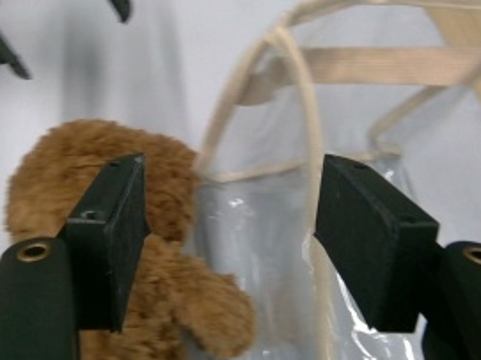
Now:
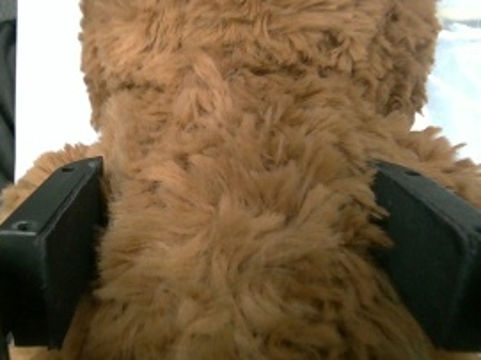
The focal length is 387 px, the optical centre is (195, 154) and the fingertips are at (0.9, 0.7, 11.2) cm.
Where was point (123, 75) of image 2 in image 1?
[21, 225]
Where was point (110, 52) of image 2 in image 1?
[16, 214]
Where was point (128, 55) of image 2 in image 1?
[23, 216]
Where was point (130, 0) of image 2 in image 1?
[24, 191]
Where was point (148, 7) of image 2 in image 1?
[31, 194]
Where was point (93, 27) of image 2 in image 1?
[11, 203]
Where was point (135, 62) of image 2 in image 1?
[26, 219]
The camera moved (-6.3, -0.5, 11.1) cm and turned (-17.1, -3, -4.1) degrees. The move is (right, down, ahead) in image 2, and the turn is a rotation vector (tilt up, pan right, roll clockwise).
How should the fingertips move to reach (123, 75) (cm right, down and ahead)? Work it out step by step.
Match in image 1: (21, 225)
Lens distortion: small
Corrected for the turn = (21, 225) rotated by (17.1, 3, 4.1) degrees = (45, 97)
Parallax in x = 45 - 123 = -78 px
Pixels from centre = 45 - 195 = -150 px
Depth = (focal length * move right - pixels from centre * move ahead) / parallax = (387 * (-6.3) - (-150) * 11.1) / (-78) = (-2438.1 - (-1665)) / (-78) = -773.1 / (-78) = 9.9 cm
Right of the camera = (x - centre x) * depth / focal length = (123 - 195) * 9.9 / 387 = -1.8 cm
Down from the camera = (y - centre y) * depth / focal length = (75 - 154) * 9.9 / 387 = -2.0 cm
Offset = (right, down, depth) - fingertips = (-1.8, -2.0, 9.9) - (0.9, 0.7, 11.2) = (-2.7, -2.7, -1.3) cm
Would closing now pinch that exact spot? no
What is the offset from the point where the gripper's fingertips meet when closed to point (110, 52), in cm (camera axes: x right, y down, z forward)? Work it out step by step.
Match in image 1: (16, 214)
Lens distortion: small
Corrected for the turn = (16, 214) rotated by (17.1, 3, 4.1) degrees = (40, 86)
Parallax in x = 40 - 110 = -70 px
Pixels from centre = 40 - 195 = -155 px
Depth = (focal length * move right - pixels from centre * move ahead) / parallax = (387 * (-6.3) - (-155) * 11.1) / (-70) = (-2438.1 - (-1720.5)) / (-70) = -717.6 / (-70) = 10.3 cm
Right of the camera = (x - centre x) * depth / focal length = (110 - 195) * 10.3 / 387 = -2.3 cm
Down from the camera = (y - centre y) * depth / focal length = (52 - 154) * 10.3 / 387 = -2.7 cm
Offset = (right, down, depth) - fingertips = (-2.3, -2.7, 10.3) - (0.9, 0.7, 11.2) = (-3.2, -3.4, -0.9) cm
Would closing now pinch that exact spot? no
